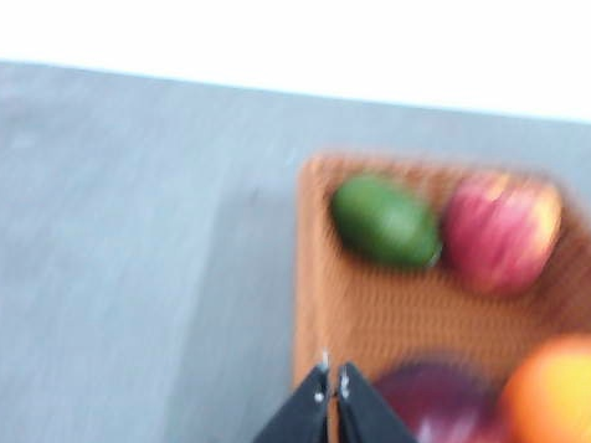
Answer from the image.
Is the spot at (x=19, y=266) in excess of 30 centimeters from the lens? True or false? true
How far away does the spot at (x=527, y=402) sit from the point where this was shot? 23.0 centimeters
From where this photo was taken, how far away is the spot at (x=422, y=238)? 35.6 centimeters
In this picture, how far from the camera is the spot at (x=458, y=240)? 35.3 centimeters
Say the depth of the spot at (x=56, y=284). 36.0 centimeters
